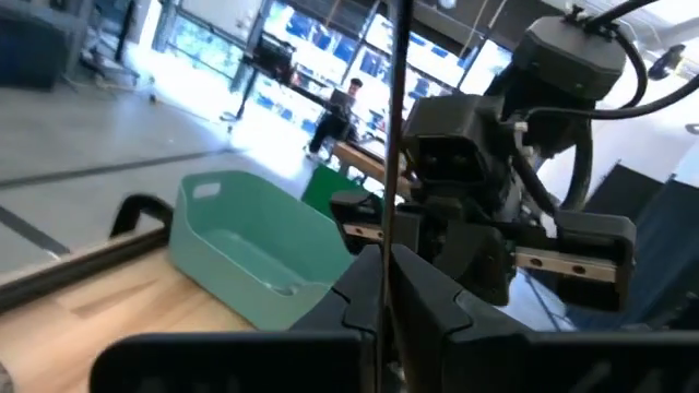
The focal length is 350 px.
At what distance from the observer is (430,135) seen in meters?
0.20

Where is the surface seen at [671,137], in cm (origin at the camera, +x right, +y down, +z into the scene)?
(343.1, -68.2, 377.7)

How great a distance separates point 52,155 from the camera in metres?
2.08

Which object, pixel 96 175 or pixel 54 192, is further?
pixel 96 175

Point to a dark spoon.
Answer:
[394,131]

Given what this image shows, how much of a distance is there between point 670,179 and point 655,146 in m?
0.55

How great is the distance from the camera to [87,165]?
215.7 cm

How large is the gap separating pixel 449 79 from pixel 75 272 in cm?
431.5

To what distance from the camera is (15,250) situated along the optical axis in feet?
4.51

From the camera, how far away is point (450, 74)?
415.0 cm

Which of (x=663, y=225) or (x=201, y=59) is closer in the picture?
(x=663, y=225)

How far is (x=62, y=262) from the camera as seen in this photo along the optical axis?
1.291 ft

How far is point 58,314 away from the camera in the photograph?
0.35m

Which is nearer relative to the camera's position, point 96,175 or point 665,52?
point 96,175

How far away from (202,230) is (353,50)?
401.0cm

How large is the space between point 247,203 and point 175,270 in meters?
0.17

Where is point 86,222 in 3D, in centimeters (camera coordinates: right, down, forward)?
(-130.0, 10.7, 171.0)

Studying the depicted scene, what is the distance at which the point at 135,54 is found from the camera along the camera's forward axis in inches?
166.78
